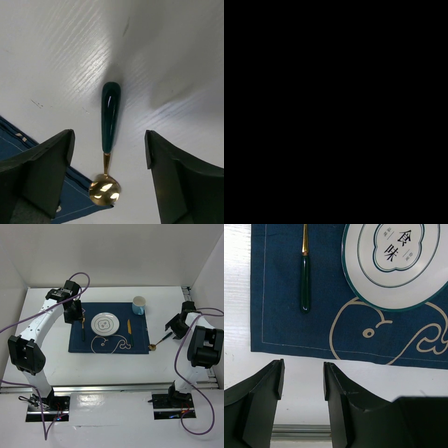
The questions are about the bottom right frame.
Query: Gripper aimed at the fork seen at (306,288), within 0.03 m? Reply YES or NO.
Result: NO
Query: Ignoring left-right and up-down, how far ahead of the fingers along the gripper's axis is the fork seen at (306,288)?
Result: 0.162 m ahead.
